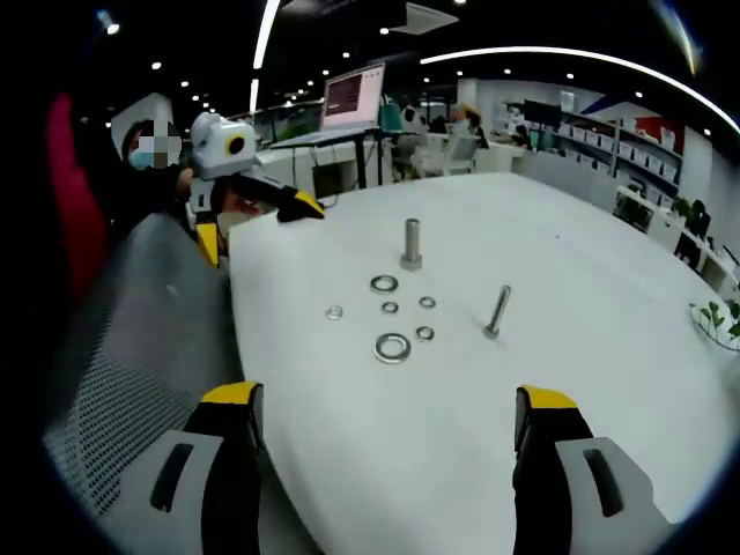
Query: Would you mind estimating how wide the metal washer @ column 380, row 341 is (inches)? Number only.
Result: 1.3
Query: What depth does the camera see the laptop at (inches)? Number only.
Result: 28.0
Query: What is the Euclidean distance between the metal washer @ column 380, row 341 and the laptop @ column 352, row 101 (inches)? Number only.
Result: 34.1
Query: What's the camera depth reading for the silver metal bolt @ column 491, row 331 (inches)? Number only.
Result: 9.1
